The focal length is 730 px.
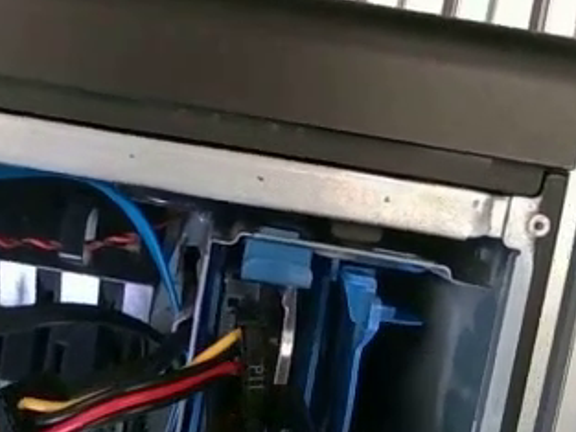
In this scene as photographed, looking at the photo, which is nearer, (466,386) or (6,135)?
(6,135)

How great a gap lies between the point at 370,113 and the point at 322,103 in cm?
1.1

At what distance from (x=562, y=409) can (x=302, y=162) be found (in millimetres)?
252

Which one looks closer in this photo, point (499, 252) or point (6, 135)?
point (6, 135)

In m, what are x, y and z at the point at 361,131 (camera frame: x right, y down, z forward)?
(0.015, -0.018, 0.160)

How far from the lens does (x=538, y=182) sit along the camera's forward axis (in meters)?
0.166

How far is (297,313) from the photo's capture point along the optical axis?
0.639 ft

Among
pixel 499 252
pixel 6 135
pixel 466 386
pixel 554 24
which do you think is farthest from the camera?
pixel 554 24

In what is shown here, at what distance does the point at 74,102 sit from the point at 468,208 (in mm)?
90

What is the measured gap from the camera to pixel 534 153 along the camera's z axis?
0.536ft

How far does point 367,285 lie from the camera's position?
0.639ft

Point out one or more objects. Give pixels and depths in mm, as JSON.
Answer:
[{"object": "disk", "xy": [269, 265], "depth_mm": 171}]

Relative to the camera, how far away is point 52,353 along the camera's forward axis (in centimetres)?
23.5

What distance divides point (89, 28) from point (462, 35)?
0.270 feet

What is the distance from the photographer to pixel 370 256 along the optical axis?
7.04 inches

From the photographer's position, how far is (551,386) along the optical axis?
0.353 metres

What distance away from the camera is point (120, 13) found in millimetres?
154

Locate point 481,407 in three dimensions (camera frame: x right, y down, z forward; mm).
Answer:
(45, 45, 177)
